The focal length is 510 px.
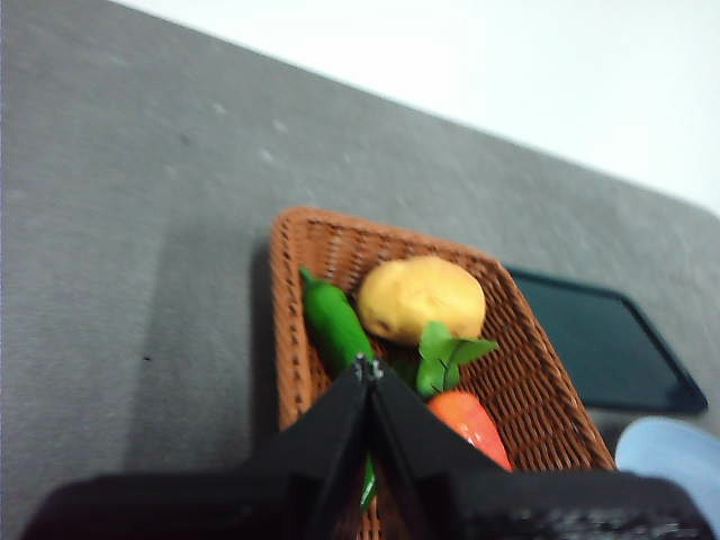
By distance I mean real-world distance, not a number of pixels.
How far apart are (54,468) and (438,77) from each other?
2.291ft

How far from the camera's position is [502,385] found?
35.3cm

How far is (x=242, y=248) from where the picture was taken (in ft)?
1.285

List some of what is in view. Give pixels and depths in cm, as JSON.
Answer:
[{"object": "basket", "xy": [294, 291], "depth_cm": 29.1}, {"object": "potato", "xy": [421, 296], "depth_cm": 32.7}, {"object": "green vegetable", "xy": [335, 322], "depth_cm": 31.3}, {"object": "carrot", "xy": [471, 421], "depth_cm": 29.0}]

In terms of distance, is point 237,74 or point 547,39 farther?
point 547,39

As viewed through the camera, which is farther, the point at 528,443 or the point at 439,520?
the point at 528,443

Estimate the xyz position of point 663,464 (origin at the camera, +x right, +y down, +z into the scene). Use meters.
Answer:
(0.235, 0.155, 0.410)

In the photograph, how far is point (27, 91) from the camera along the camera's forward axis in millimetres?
420

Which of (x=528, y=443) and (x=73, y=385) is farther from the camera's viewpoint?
(x=528, y=443)

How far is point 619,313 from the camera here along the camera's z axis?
568 mm

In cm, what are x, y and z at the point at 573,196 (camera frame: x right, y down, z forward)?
(31.6, -11.5, 79.3)

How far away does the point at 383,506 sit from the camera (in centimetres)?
10.6

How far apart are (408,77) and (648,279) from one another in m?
0.437

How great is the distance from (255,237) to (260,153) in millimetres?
131

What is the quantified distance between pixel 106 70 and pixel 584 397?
532 mm

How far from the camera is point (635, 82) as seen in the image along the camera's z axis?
836 millimetres

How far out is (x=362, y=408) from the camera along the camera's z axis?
4.24 inches

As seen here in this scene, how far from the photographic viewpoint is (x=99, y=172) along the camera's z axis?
38.6cm
